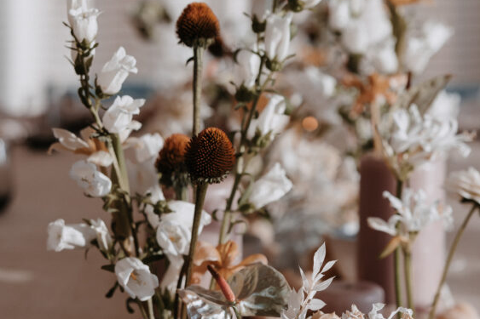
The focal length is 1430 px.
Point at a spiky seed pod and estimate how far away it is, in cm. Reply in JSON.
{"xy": [210, 156], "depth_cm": 107.3}
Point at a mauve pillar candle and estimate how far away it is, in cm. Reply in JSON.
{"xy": [369, 236], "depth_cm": 153.4}
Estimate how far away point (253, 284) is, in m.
1.177
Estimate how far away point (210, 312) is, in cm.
113.1
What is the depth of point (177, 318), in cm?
120.9
